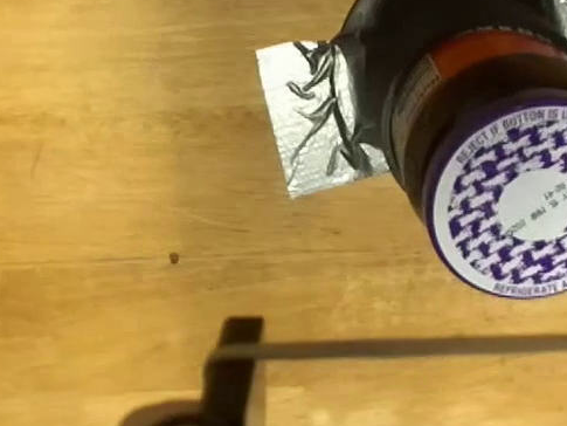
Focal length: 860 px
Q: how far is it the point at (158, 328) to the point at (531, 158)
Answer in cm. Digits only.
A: 23.9
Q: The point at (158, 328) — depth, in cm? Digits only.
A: 42.9
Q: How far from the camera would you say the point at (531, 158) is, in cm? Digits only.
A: 24.5
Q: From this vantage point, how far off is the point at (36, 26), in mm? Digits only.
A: 363
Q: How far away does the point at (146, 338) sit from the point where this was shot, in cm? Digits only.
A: 43.2
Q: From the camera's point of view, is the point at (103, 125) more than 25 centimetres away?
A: yes
